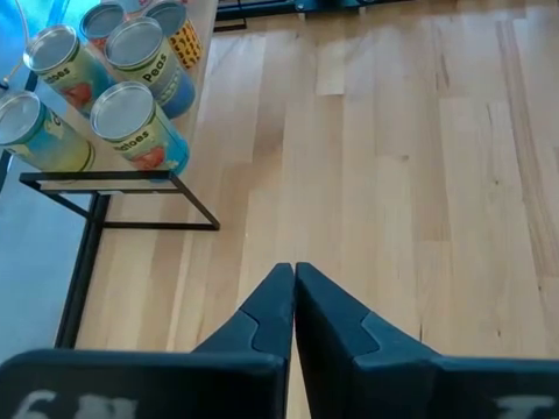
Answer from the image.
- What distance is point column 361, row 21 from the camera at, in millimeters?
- Estimated at 672 mm.
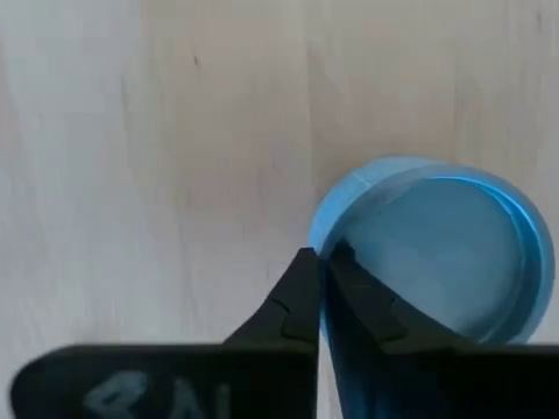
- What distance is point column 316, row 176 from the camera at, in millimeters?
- Estimated at 125 mm.
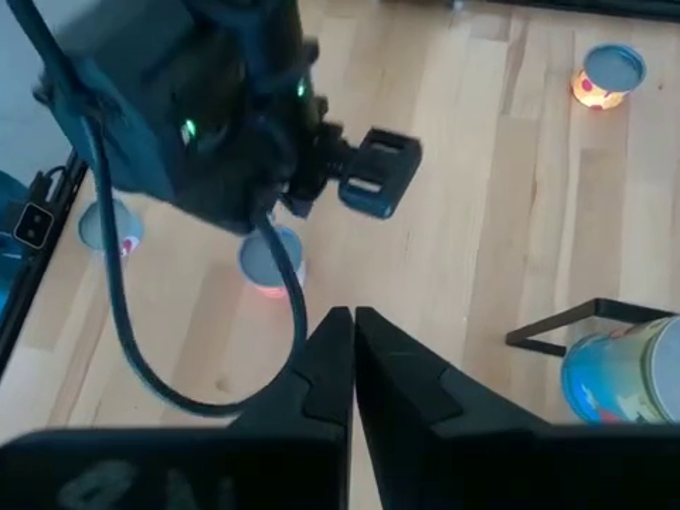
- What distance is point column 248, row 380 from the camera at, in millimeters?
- Estimated at 467 mm.
